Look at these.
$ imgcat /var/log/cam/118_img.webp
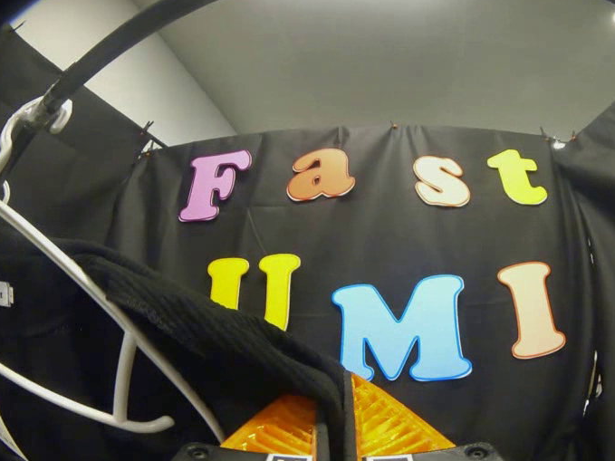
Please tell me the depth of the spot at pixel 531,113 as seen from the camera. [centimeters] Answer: 178.5
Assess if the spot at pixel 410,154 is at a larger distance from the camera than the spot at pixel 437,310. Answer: yes
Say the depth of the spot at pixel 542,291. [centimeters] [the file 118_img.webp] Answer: 57.4
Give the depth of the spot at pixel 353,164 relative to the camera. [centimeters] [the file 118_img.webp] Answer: 96.9
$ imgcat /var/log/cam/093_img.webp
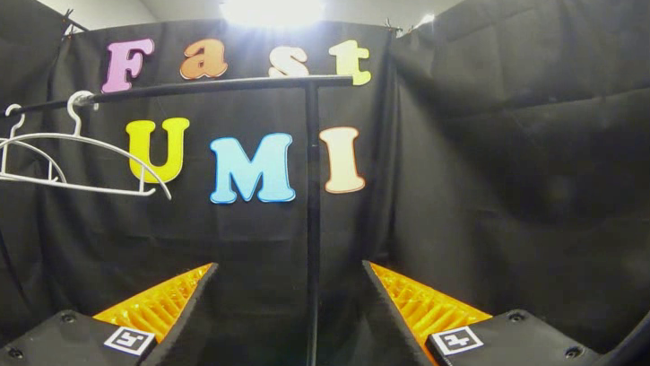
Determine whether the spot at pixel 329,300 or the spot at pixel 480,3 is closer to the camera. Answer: spot at pixel 480,3
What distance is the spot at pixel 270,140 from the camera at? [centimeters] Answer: 114.2
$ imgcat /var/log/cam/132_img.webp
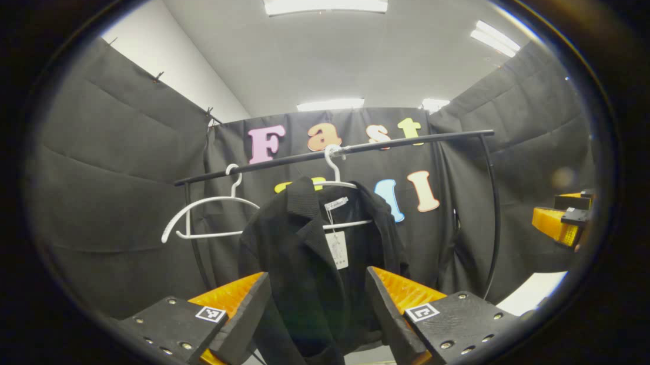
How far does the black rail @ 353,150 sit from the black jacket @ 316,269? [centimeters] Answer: 31.3
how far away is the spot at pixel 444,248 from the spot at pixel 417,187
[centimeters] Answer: 47.4
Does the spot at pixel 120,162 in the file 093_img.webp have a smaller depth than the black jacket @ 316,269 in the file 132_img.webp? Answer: no
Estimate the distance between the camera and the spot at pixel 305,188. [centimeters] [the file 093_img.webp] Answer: 114.9
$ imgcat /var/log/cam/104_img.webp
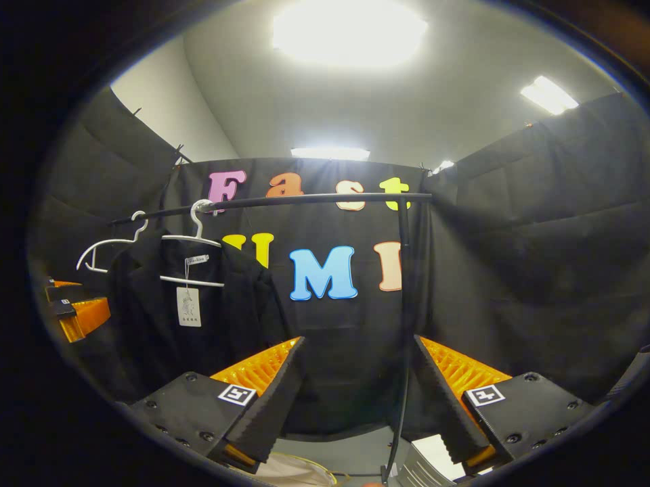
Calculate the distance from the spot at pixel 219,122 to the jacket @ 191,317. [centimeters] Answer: 280.2
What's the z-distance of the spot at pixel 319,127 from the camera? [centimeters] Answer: 233.5
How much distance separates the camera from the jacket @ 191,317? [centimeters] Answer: 37.1
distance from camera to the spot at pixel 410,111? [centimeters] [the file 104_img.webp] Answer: 188.4
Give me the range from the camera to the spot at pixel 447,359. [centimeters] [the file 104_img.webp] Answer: 9.6
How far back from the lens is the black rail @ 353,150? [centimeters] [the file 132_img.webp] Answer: 44.8
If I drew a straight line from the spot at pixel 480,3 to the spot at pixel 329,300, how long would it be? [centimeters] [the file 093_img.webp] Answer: 146.8
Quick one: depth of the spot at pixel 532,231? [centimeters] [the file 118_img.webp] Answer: 67.4
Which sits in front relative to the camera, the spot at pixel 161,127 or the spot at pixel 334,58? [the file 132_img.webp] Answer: spot at pixel 161,127
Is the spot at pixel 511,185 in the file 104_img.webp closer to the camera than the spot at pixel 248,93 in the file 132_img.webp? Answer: yes
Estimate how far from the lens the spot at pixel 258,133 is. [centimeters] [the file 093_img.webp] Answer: 113.8
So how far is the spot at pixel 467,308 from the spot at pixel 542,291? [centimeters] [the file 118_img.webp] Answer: 23.7
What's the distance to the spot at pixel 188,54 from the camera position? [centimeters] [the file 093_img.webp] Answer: 110.1
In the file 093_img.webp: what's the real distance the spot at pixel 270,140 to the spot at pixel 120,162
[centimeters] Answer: 67.8
